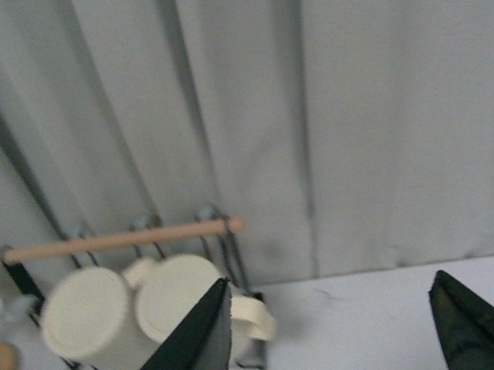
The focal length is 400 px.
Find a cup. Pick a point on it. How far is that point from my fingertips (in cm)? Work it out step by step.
Where the fingertips would meet: pixel (311, 282), depth ≈ 10.0 cm
Cup: pixel (89, 323), depth ≈ 31.5 cm
Ahead = object depth - fingertip depth = 31.5 - 10.0 = 21.5 cm
Right of the fingertips ≈ -15.9 cm
Down from the fingertips ≈ 8.1 cm
Total distance = sqrt(ahead^2 + right^2 + down^2) = sqrt(21.5^2 + (-15.9)^2 + 8.1^2) = 27.9 cm
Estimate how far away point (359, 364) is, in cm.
41.9
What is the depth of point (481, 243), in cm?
49.5
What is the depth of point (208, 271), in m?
0.33
